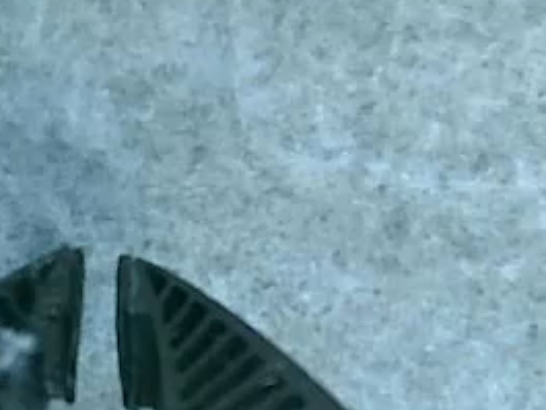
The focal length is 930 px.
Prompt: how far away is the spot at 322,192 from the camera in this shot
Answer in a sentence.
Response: The camera depth at the spot at 322,192 is 14.0 cm.

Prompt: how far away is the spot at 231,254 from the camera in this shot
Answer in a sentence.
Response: The camera depth at the spot at 231,254 is 13.7 cm.

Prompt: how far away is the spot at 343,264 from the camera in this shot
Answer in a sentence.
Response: The camera depth at the spot at 343,264 is 14.1 cm.

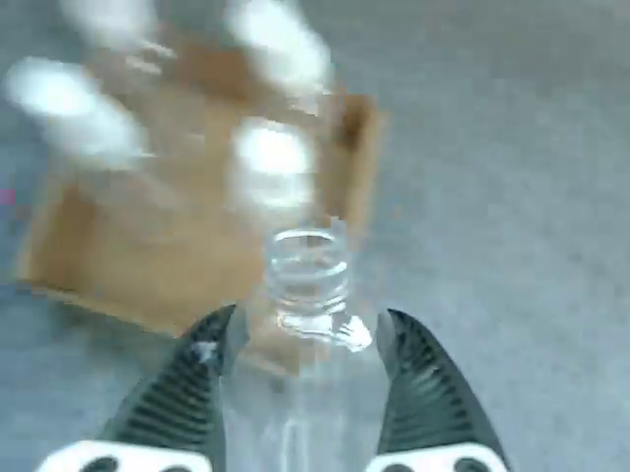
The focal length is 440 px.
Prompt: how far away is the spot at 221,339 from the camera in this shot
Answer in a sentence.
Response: The camera depth at the spot at 221,339 is 10.4 cm.

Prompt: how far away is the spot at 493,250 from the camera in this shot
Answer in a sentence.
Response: The camera depth at the spot at 493,250 is 29.0 cm.

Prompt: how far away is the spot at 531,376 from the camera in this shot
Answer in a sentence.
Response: The camera depth at the spot at 531,376 is 27.6 cm.

